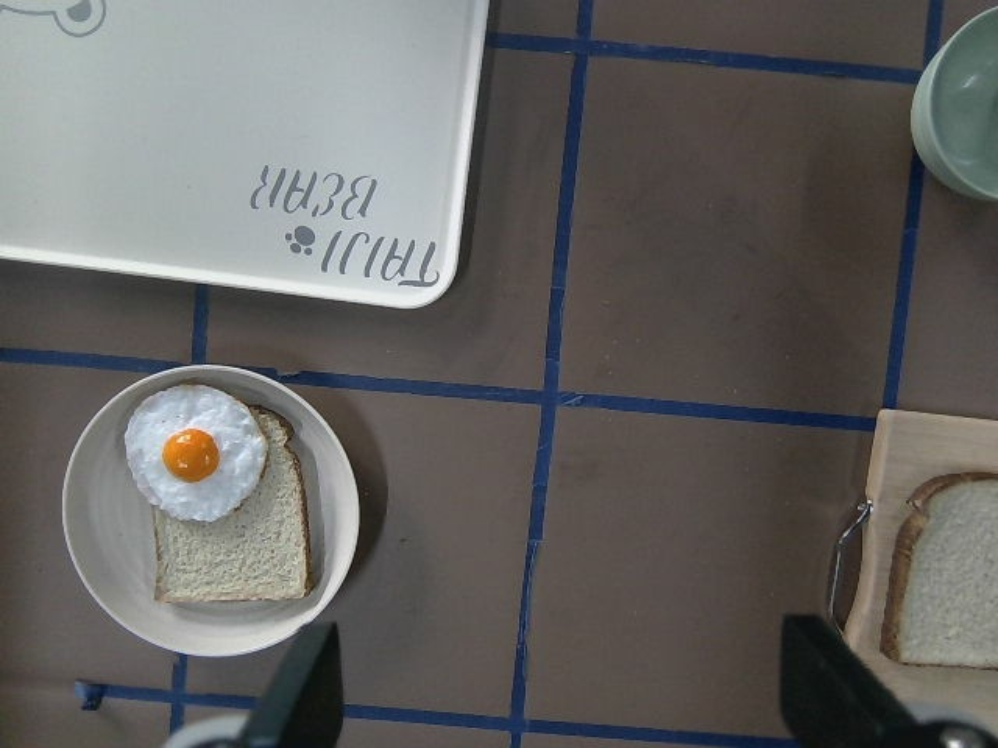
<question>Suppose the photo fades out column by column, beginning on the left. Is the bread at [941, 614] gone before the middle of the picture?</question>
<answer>No</answer>
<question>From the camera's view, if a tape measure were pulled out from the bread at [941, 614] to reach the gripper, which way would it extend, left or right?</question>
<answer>Left</answer>
